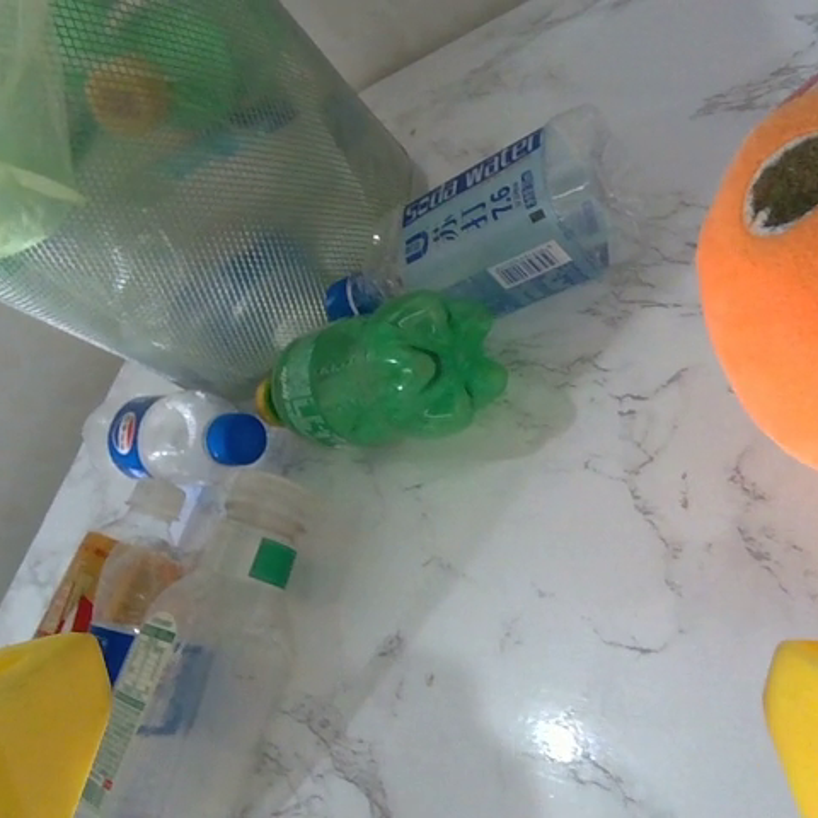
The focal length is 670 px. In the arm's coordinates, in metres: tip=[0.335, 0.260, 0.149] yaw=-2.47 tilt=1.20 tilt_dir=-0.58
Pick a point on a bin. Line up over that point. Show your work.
Bin: at (145, 188)
Where the gripper would land: (754, 794)
Gap right in the image ≈ -0.145 m
Gap up in the image ≈ 0.227 m
Image right, in the arm's axes = (cos(yaw), sin(yaw)) = (cos(-2.47), sin(-2.47)) = (-0.783, -0.622)
Image up, in the arm's axes = (-sin(yaw), cos(yaw)) = (0.622, -0.783)
Move = gap right × image right + gap up × image up = -0.145 × (-0.783, -0.622) + 0.227 × (0.622, -0.783) = (0.255, -0.088) m
Target = tip + move = (0.335, 0.260) + (0.255, -0.088) = (0.590, 0.172) m
Distance to move = √(0.255² + (-0.088)²) = 0.270 m
Lined up already (within 0.02 m)? 0.270 ≥ 0.02, so no
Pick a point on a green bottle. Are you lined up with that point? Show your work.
Green bottle: at (391, 365)
Where the gripper would land: (754, 794)
Gap right in the image ≈ -0.078 m
Gap up in the image ≈ 0.149 m
Image right, in the arm's axes = (cos(yaw), sin(yaw)) = (cos(-2.47), sin(-2.47)) = (-0.783, -0.622)
Image up, in the arm's axes = (-sin(yaw), cos(yaw)) = (0.622, -0.783)
Move = gap right × image right + gap up × image up = -0.078 × (-0.783, -0.622) + 0.149 × (0.622, -0.783) = (0.154, -0.068) m
Target = tip + move = (0.335, 0.260) + (0.154, -0.068) = (0.489, 0.192) m
Distance to move = √(0.154² + (-0.068)²) = 0.168 m
Lined up (within 0.02 m)? 0.168 ≥ 0.02, so no
